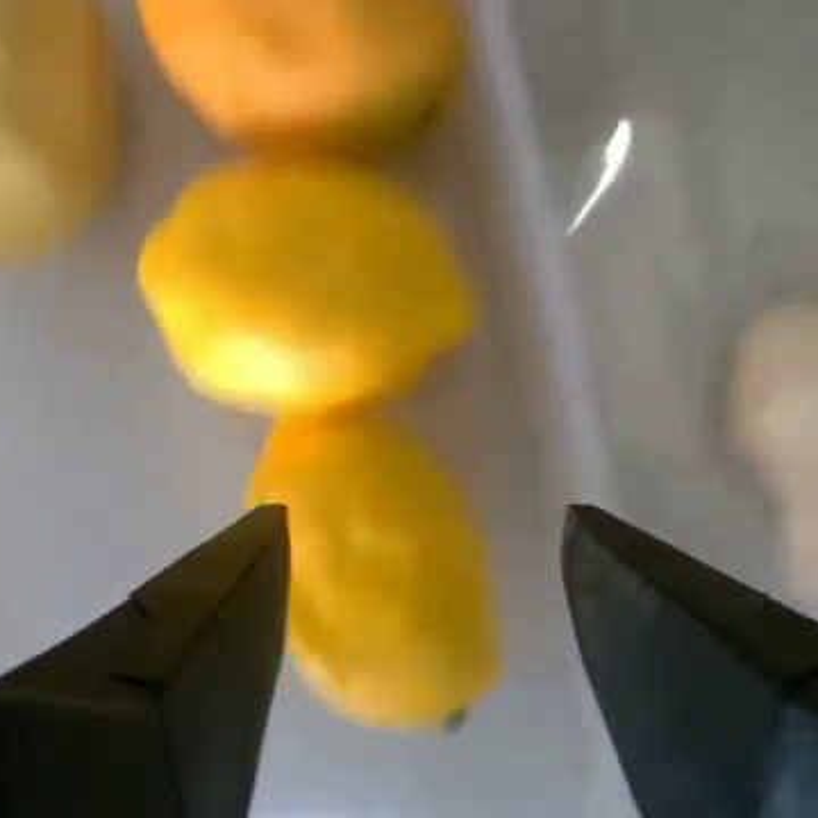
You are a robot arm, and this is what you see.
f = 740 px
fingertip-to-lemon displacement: 0.3 in to the left, 0.6 in down and 0.8 in forward
